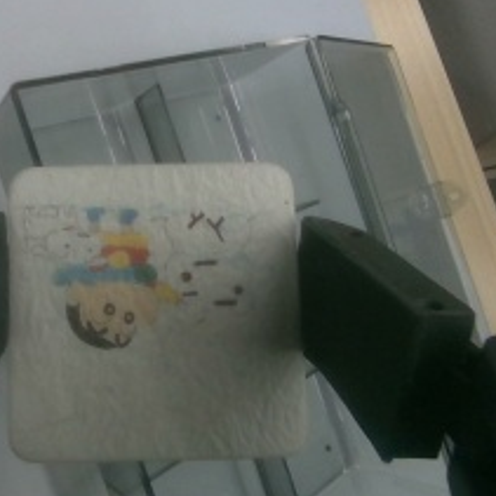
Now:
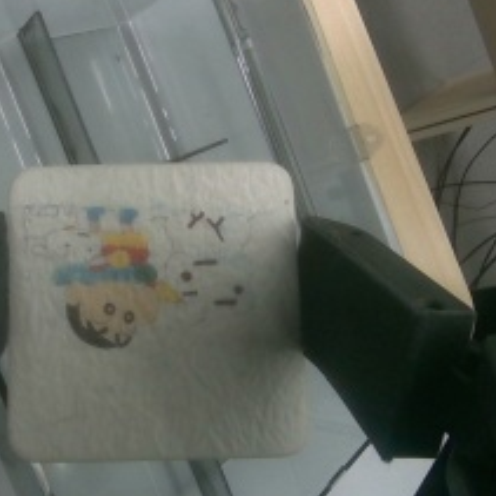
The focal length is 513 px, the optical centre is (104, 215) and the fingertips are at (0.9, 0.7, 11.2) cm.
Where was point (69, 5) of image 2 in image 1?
[184, 77]
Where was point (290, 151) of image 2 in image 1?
[380, 211]
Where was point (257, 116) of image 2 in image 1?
[349, 178]
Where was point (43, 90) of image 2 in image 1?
[152, 145]
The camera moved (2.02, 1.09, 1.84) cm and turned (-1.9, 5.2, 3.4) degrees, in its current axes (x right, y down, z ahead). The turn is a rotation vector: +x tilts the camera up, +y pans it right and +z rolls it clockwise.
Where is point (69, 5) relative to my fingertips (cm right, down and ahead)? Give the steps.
Match in image 1: (184, 77)
Lens distortion: small
Corrected for the turn = (184, 77) rotated by (1.9, -5.2, -3.4) degrees = (129, 57)
Shift in x = 129 - 69 = 60 px
Pixels from centre = 129 - 104 = 25 px
Depth = (focal length · move right - pixels from centre · move ahead) / shift = (513 · 2.02 - 25 · 1.84) / 60 = (1036.26 - 46) / 60 = 990.26 / 60 = 16.5 cm
Right of the camera = (x - centre x) · depth / focal length = (69 - 104) · 16.5 / 513 = -1.1 cm
Down from the camera = (y - centre y) · depth / focal length = (5 - 215) · 16.5 / 513 = -6.8 cm
Offset = (right, down, depth) - fingertips = (-1.1, -6.8, 16.5) - (0.9, 0.7, 11.2) = (-2.0, -7.5, 5.3) cm
Between the fingers? no
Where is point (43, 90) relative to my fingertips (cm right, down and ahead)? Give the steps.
Match in image 1: (152, 145)
Lens distortion: small
Corrected for the turn = (152, 145) rotated by (1.9, -5.2, -3.4) degrees = (101, 127)
Shift in x = 101 - 43 = 58 px
Pixels from centre = 101 - 104 = -3 px
Depth = (focal length · move right - pixels from centre · move ahead) / shift = (513 · 2.02 - (-3) · 1.84) / 58 = (1036.26 - (-5.52)) / 58 = 1041.78 / 58 = 18.0 cm
Right of the camera = (x - centre x) · depth / focal length = (43 - 104) · 18.0 / 513 = -2.1 cm
Down from the camera = (y - centre y) · depth / focal length = (90 - 215) · 18.0 / 513 = -4.4 cm
Offset = (right, down, depth) - fingertips = (-2.1, -4.4, 18.0) - (0.9, 0.7, 11.2) = (-3.0, -5.1, 6.8) cm
Between the fingers? no
